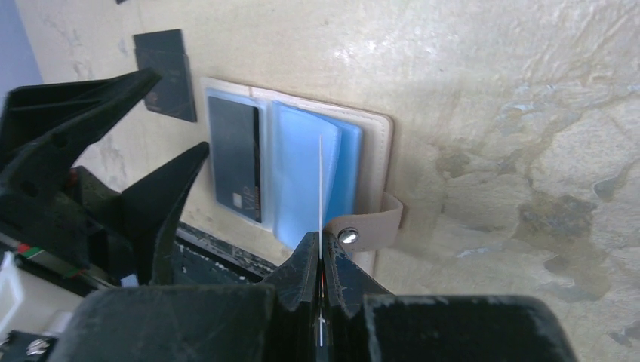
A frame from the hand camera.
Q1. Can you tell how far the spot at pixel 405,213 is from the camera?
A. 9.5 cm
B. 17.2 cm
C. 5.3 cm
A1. B.

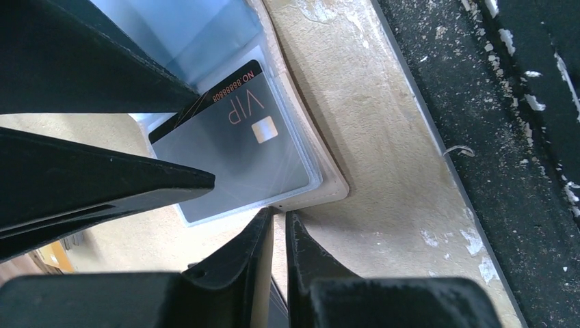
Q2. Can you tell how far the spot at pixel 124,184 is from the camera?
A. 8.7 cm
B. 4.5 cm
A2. A.

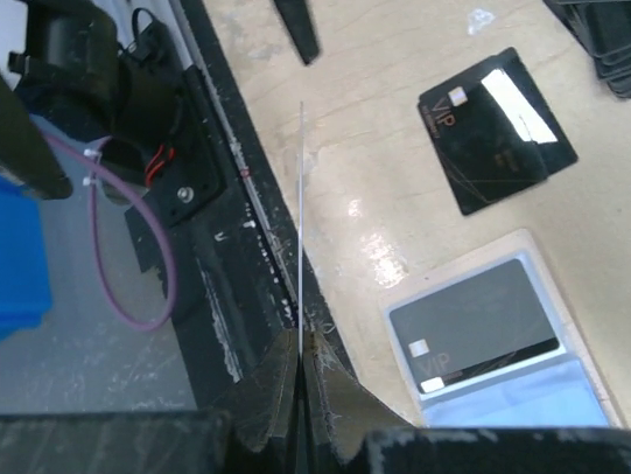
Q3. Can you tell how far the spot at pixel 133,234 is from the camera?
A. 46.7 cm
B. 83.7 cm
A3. A.

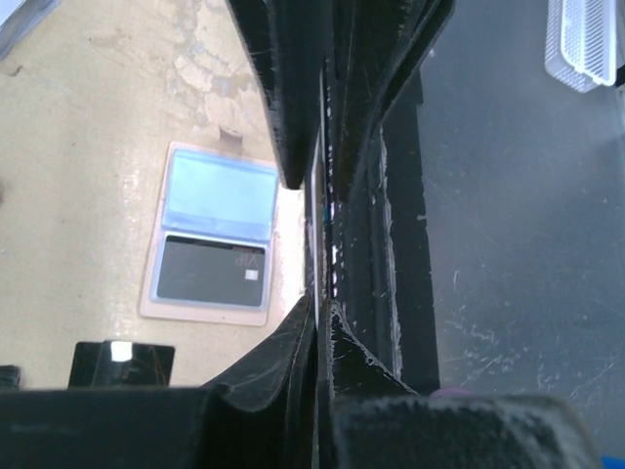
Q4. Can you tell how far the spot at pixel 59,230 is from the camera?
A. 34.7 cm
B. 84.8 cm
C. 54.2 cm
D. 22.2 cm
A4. A.

